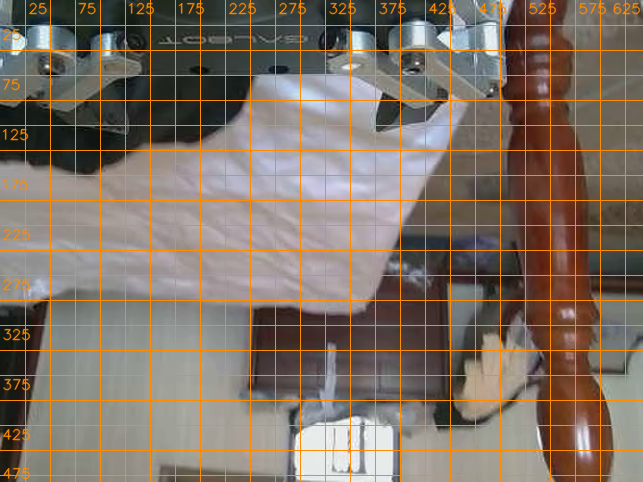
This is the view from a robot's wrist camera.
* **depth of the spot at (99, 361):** 12.1 feet.
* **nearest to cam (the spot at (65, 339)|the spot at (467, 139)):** The spot at (467, 139).
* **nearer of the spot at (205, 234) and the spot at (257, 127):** The spot at (257, 127).
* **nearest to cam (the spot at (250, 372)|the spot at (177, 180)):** The spot at (177, 180).
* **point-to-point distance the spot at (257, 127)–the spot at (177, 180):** 0.7 feet.
